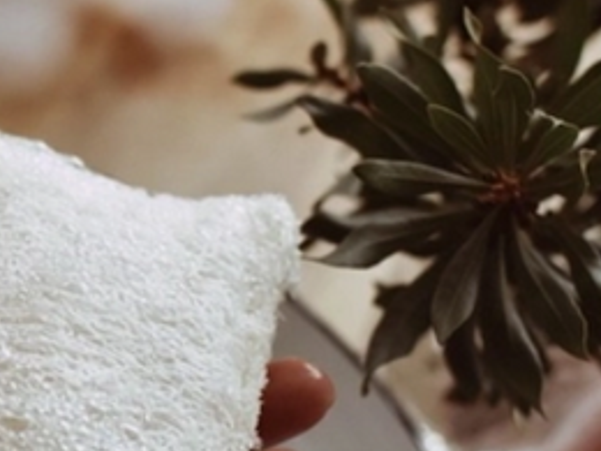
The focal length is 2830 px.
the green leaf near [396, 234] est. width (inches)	0.5
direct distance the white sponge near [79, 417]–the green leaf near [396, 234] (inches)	3.7
